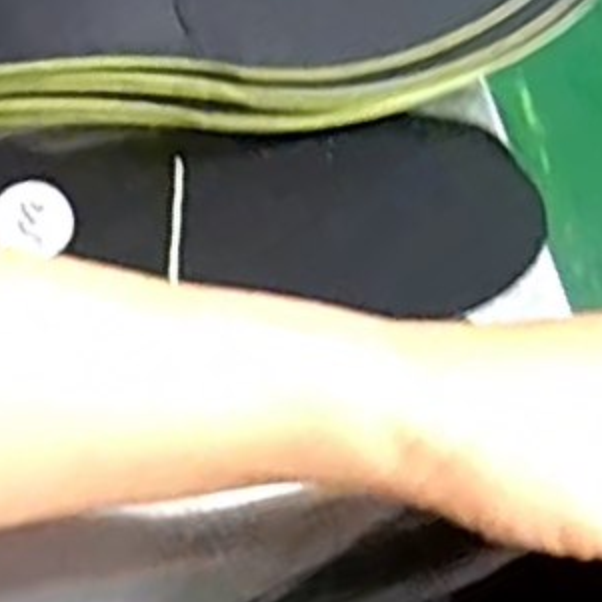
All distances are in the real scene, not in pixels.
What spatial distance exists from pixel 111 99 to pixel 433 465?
0.576 feet

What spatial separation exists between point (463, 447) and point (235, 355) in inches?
2.12

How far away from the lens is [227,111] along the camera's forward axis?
1.351 feet

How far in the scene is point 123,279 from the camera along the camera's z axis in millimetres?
295

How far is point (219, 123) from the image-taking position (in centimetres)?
41.8

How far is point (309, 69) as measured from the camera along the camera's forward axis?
0.404 metres

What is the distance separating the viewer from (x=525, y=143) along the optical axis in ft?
1.715

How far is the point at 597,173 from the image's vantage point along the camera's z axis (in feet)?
1.732

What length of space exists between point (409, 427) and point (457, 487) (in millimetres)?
18

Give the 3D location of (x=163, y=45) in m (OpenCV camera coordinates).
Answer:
(-0.044, -0.082, 0.392)

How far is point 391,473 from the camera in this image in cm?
28.9

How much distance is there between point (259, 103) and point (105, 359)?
0.511 ft

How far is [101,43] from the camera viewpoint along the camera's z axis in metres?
0.381

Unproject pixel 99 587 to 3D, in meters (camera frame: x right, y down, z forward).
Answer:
(-0.094, 0.131, 0.582)

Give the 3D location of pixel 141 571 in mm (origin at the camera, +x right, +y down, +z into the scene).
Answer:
(-74, 123, 581)

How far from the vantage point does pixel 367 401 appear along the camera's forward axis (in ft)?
0.934

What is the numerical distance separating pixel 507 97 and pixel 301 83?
0.147 metres

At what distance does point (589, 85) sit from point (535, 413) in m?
0.275
